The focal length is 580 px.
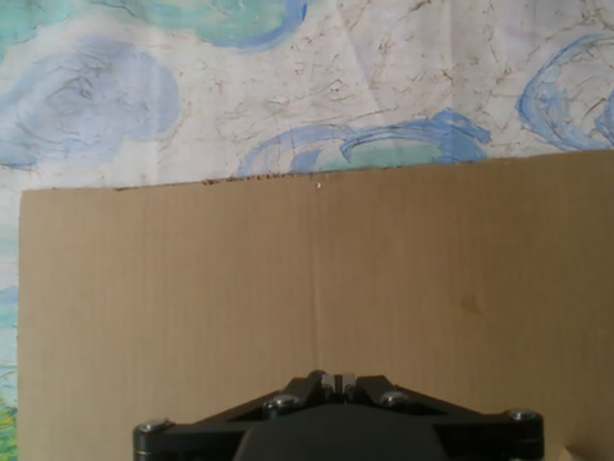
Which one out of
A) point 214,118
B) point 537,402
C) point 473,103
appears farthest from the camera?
point 214,118

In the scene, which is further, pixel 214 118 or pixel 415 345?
pixel 214 118

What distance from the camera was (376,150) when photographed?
0.434 metres

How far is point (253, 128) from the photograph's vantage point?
0.450m

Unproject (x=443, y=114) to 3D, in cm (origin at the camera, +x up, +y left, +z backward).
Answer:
(8.7, -10.3, -42.9)

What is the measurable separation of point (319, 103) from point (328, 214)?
0.087 meters

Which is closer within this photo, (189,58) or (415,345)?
(415,345)

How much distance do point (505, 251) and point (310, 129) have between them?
6.78 inches

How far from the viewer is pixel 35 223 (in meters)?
0.464

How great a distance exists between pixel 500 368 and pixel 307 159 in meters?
0.208

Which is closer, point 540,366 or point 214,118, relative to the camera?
point 540,366

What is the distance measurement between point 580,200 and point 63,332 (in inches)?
15.53

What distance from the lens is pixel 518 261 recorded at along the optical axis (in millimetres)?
407

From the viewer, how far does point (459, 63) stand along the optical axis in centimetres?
43.1

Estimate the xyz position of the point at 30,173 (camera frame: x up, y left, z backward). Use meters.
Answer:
(0.045, 0.216, -0.471)

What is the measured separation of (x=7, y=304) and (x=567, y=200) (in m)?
0.428

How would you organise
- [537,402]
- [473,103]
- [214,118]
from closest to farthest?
[537,402] → [473,103] → [214,118]

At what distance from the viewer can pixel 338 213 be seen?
16.93 inches

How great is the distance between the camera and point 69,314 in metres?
0.452

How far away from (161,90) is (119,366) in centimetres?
21.3

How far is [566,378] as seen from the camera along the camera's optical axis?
0.395 meters

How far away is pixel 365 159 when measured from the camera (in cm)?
43.4

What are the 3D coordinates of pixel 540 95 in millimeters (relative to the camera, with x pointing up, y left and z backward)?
(101, -174, -420)
